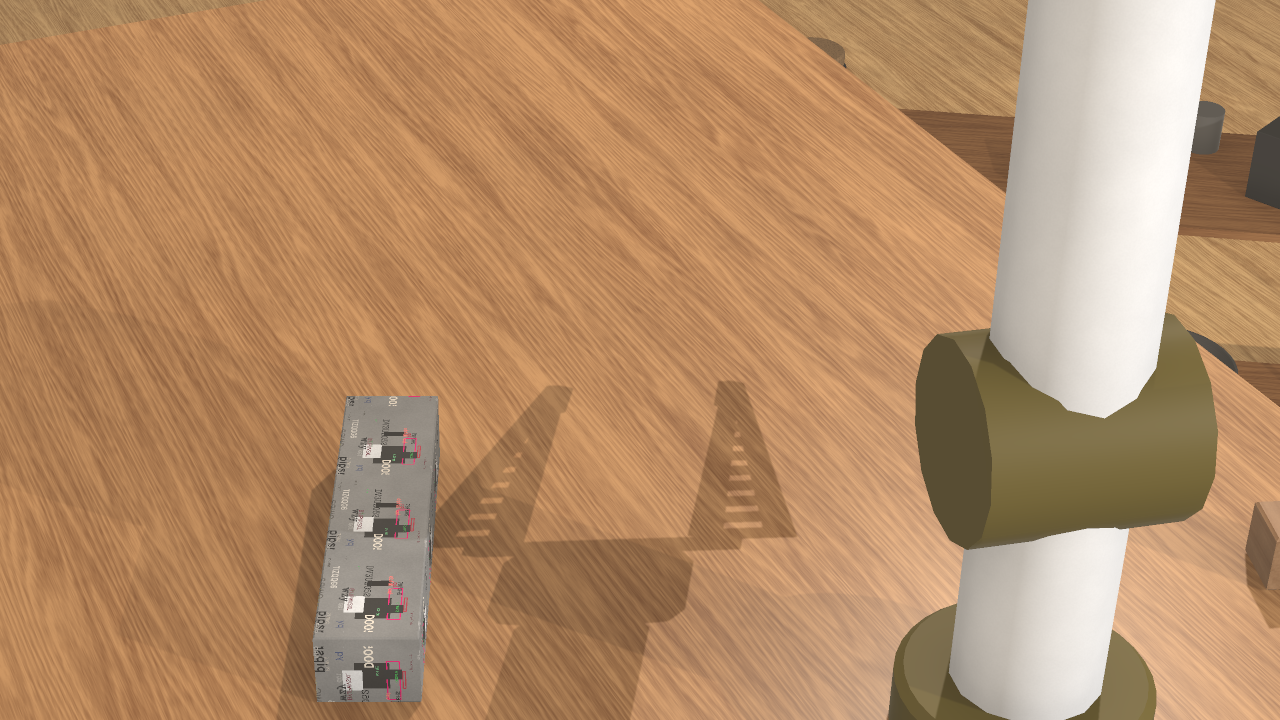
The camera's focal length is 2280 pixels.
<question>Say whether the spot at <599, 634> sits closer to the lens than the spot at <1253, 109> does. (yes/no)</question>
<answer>Yes</answer>
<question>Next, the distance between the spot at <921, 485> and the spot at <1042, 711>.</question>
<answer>Roughly 22 cm</answer>
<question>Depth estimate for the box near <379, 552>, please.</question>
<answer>Roughly 104 cm</answer>
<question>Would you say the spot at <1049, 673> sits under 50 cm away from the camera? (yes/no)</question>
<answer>No</answer>
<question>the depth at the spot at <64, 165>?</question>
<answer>Roughly 142 cm</answer>
